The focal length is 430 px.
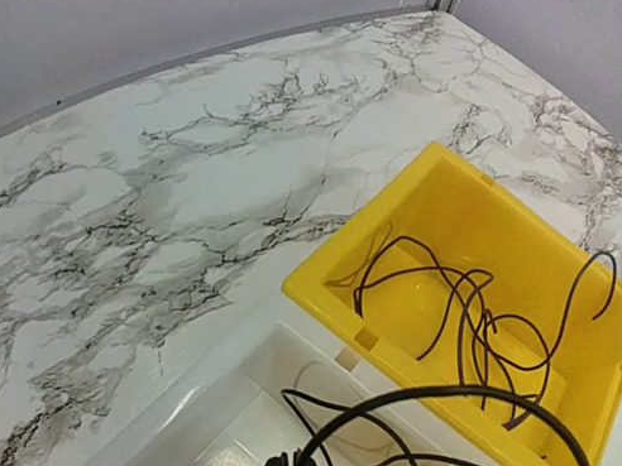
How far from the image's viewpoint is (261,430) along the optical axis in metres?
0.18

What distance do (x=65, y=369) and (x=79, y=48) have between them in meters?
0.26

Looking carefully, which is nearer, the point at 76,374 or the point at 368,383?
the point at 368,383

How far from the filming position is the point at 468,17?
56.4 centimetres

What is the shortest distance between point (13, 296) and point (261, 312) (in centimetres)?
16.6

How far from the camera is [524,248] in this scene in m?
0.20

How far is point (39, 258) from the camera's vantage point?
21.9 cm

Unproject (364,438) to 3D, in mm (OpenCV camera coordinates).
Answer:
(22, 80, 152)

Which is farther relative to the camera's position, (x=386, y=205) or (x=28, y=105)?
(x=28, y=105)

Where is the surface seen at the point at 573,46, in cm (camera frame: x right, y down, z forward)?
(35.2, -25.2, 46.2)

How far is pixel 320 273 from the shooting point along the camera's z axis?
150mm

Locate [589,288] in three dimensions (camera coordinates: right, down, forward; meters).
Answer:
(0.140, 0.026, 0.182)

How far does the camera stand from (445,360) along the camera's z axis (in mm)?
219

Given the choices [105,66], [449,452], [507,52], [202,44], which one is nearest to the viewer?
[449,452]

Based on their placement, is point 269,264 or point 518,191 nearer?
point 269,264

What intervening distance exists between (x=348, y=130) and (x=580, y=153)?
25.9 centimetres

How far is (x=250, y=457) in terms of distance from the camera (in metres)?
0.17

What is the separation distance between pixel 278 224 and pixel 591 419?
21.3cm

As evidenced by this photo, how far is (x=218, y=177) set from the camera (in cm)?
27.6

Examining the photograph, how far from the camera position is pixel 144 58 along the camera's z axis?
0.35 meters

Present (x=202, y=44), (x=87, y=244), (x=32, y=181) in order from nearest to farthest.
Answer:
(x=87, y=244), (x=32, y=181), (x=202, y=44)

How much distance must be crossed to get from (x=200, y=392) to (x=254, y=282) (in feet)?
0.38

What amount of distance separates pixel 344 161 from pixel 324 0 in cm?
25.8
